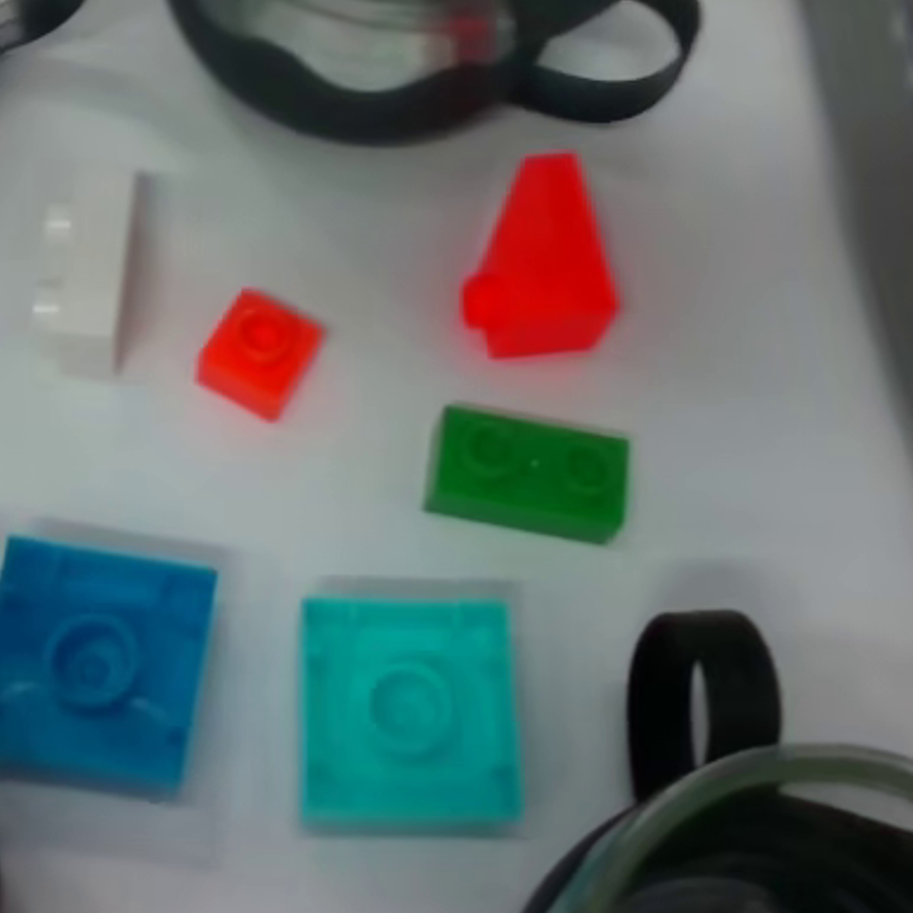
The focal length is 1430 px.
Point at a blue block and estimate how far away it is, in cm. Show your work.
Pixel: (88, 677)
Edge pixels: (68, 779), (106, 555)
Size in pixels = sqrt((106 - 68)**2 + (779 - 555)**2) = 227 px
True size ~ 3.3 cm
Distance from the camera = focal length * true size / size in pixels = 1430 * 3.3 / 227 = 20.8 cm
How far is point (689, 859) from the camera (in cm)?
19.3
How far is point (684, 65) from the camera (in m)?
0.27
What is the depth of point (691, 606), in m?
0.23
